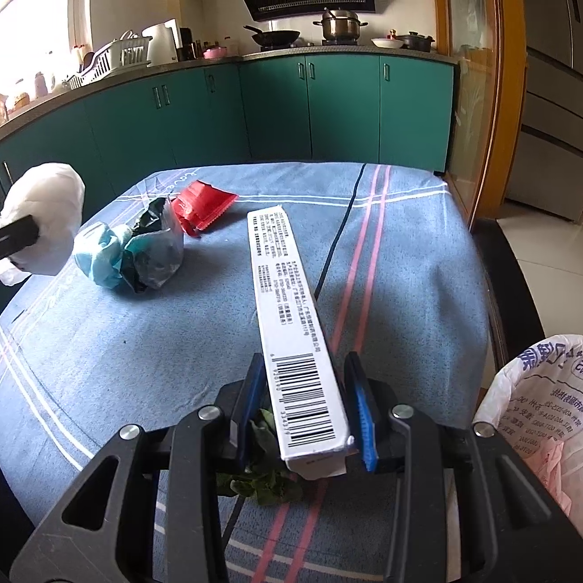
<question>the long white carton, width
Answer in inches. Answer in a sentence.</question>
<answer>That'd be about 1 inch.</answer>
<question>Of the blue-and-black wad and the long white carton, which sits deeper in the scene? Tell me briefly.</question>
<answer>Looks like the blue-and-black wad.</answer>
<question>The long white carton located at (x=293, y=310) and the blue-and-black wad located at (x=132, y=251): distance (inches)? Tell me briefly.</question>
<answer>Roughly 6 inches in a straight line.</answer>
